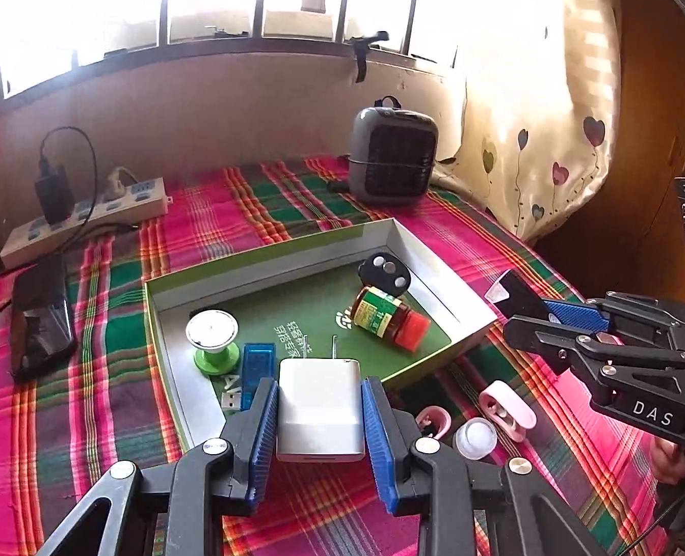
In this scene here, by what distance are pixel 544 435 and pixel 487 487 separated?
19.3cm

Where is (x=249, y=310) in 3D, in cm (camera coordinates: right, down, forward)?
(-7.4, 2.6, 24.4)

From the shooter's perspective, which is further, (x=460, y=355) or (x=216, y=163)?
(x=216, y=163)

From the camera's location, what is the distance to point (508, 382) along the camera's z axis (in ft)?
0.747

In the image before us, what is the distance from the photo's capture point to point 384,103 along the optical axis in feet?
1.282

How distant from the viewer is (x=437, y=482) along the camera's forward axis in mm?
61

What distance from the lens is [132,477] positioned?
0.053m

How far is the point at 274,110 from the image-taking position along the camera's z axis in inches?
17.57

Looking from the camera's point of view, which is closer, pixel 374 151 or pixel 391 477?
pixel 391 477

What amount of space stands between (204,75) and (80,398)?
0.437 meters

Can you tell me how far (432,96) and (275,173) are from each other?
1.222ft

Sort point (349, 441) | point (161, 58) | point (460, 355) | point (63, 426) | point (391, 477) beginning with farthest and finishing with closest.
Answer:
point (161, 58) > point (460, 355) > point (63, 426) > point (349, 441) > point (391, 477)

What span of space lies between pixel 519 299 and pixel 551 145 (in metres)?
0.564

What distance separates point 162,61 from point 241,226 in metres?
0.290

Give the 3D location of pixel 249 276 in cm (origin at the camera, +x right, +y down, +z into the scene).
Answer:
(-7.8, -0.2, 25.9)

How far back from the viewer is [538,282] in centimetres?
35.0

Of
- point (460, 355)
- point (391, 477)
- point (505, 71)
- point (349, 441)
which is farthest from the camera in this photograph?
point (505, 71)

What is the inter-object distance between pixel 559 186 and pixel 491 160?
0.161 m

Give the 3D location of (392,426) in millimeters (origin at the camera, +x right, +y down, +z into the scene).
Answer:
(16, 44, 85)

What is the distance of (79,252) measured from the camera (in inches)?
10.66

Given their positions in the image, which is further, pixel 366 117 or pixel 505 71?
pixel 505 71

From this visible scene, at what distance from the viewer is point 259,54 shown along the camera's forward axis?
1.234ft

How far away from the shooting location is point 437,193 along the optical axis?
0.502m
